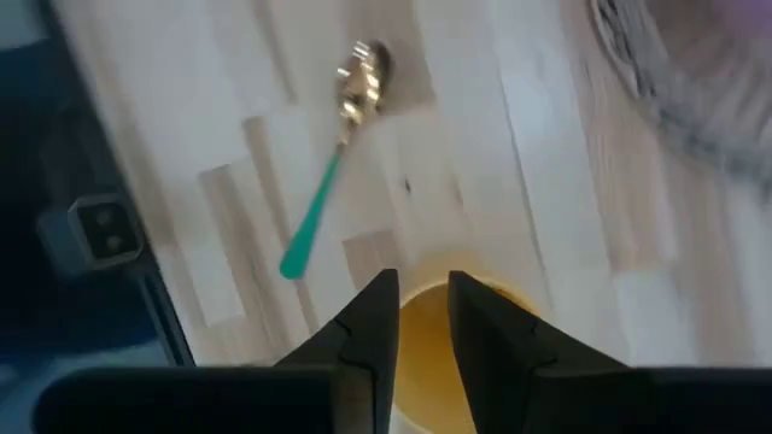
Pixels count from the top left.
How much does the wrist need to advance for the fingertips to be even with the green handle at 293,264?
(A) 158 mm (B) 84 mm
A
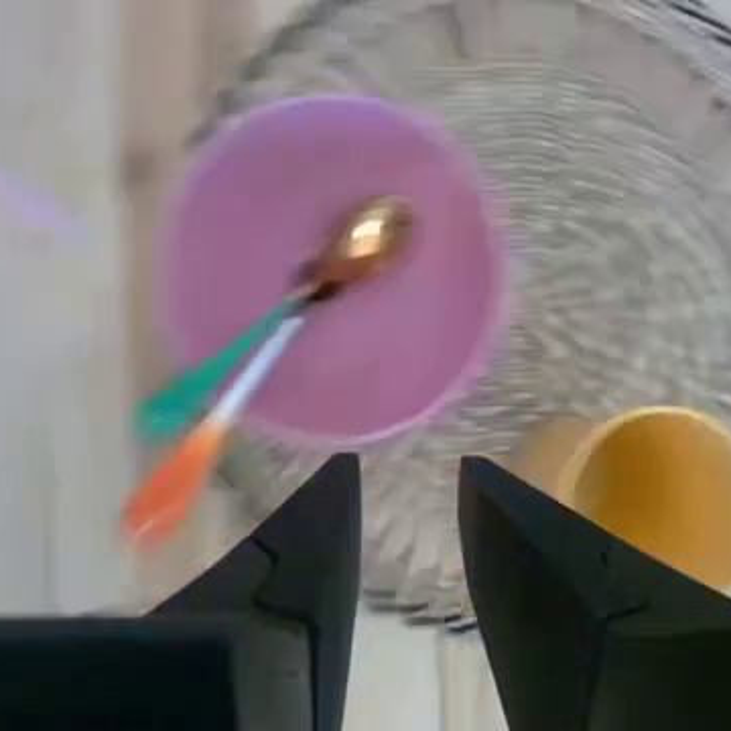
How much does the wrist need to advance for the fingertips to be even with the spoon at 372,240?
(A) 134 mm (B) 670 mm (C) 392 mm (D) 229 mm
D
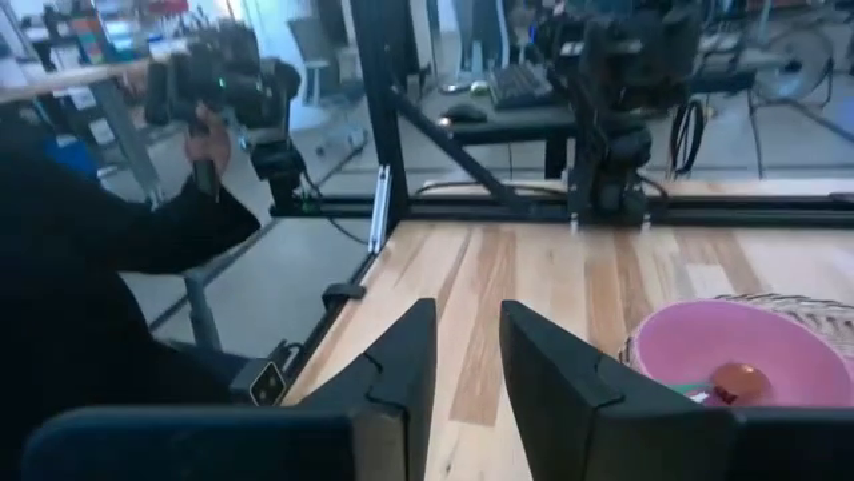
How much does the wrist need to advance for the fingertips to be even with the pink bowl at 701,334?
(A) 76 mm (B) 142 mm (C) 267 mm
C
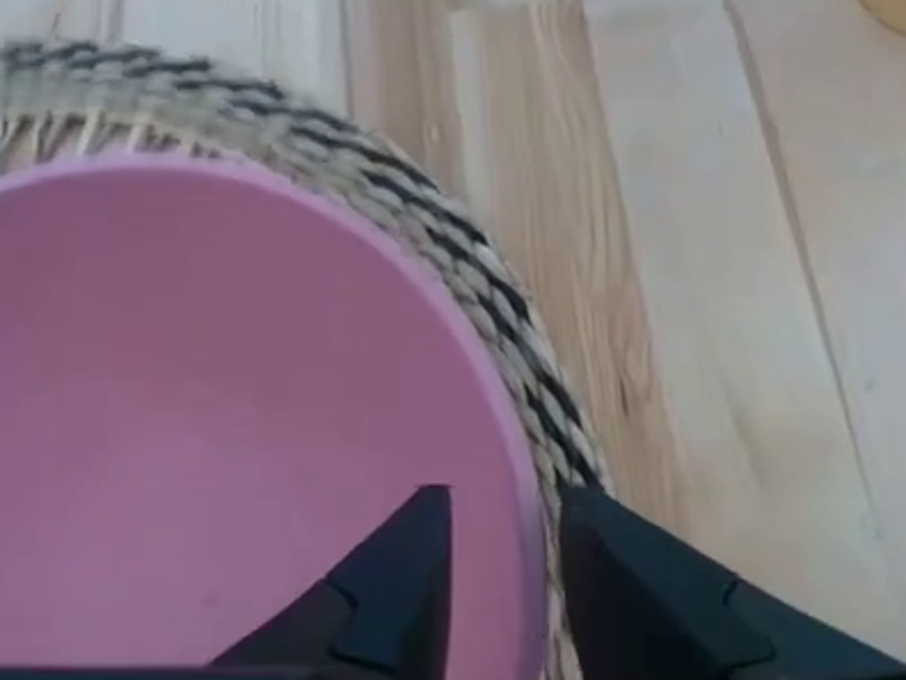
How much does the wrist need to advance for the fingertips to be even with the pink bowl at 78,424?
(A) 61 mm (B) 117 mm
A
